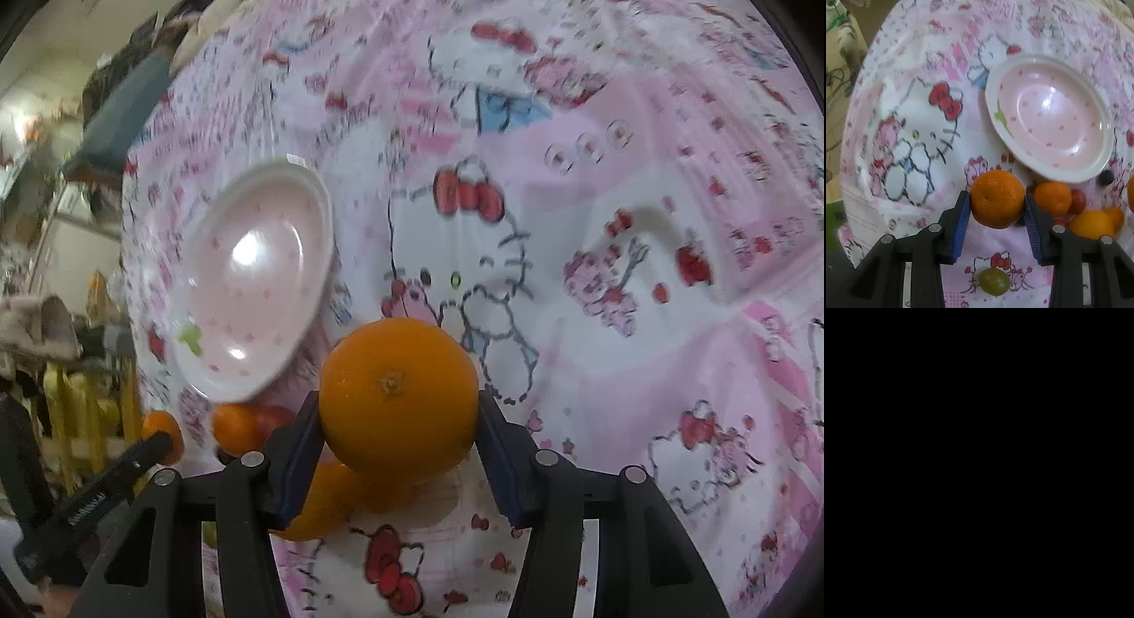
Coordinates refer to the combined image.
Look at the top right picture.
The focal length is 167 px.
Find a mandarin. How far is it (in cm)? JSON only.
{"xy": [997, 197], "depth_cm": 10.8}
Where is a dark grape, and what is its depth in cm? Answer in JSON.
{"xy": [1105, 176], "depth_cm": 20.1}
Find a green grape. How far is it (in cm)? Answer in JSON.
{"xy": [994, 281], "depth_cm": 12.6}
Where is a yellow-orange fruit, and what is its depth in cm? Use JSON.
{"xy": [1093, 223], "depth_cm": 14.7}
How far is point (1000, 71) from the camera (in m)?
0.199
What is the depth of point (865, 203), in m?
0.129
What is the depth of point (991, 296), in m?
0.133
